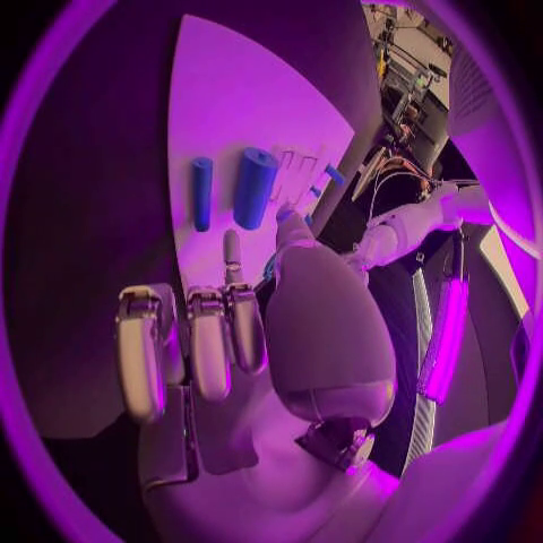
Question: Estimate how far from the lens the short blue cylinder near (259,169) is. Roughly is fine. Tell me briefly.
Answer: The depth of the short blue cylinder near (259,169) is 111 millimetres.

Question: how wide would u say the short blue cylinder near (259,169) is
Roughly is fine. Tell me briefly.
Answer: To grasp the short blue cylinder near (259,169), the gripper must open about 29 millimetres.

